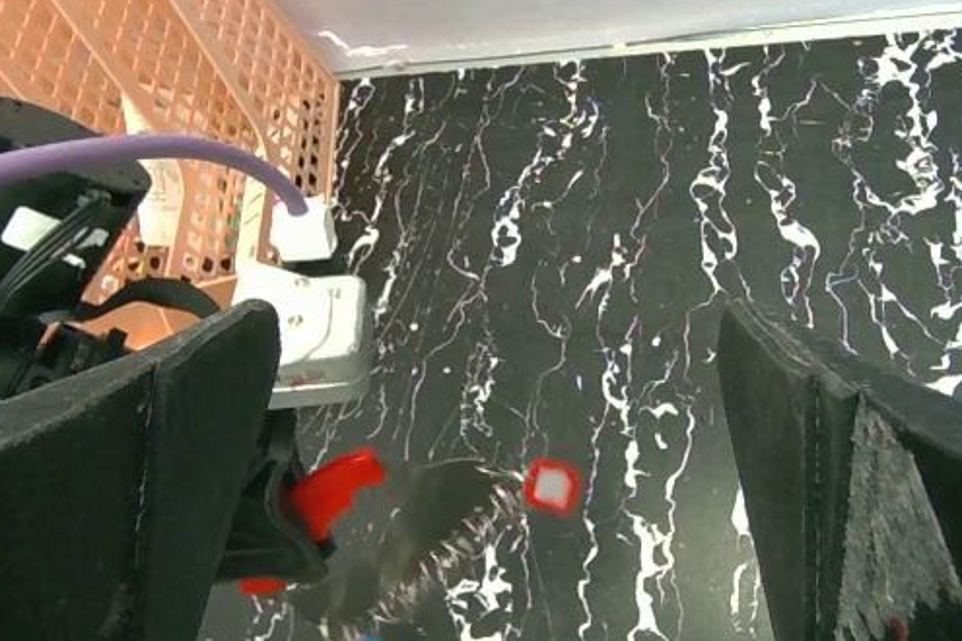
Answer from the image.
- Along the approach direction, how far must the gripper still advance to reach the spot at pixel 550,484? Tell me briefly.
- About 10.4 cm along the axis.
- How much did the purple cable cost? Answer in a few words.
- Can't tell from the photo.
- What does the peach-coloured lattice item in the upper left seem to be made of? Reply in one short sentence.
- It seems to be made of plastic.
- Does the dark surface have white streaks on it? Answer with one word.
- Yes
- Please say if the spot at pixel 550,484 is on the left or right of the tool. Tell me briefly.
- Going by the photo, right.
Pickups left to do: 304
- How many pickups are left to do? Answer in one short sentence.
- There are 304 pickups left to do.
